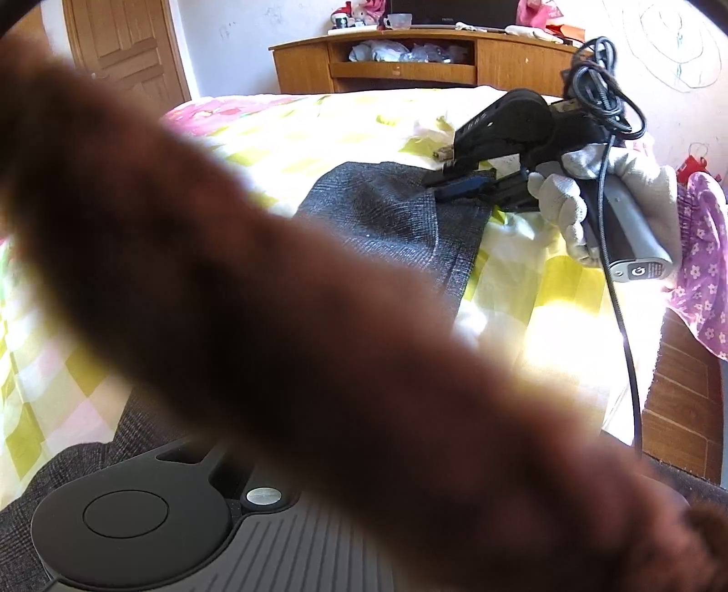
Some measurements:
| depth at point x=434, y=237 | 25.4 centimetres |
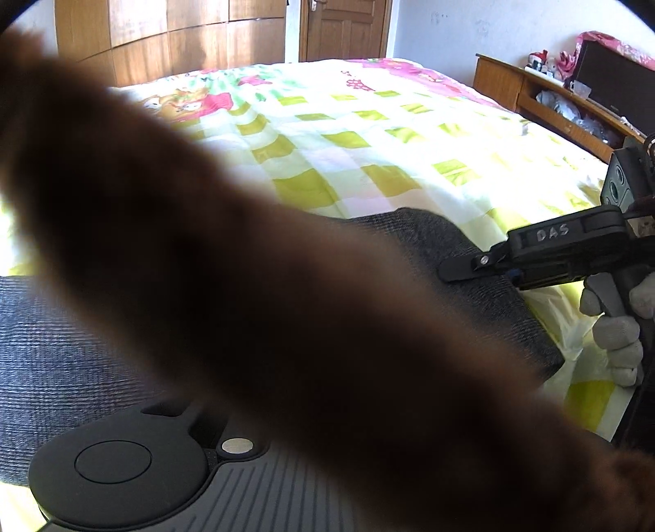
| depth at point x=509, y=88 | 115.0 centimetres |
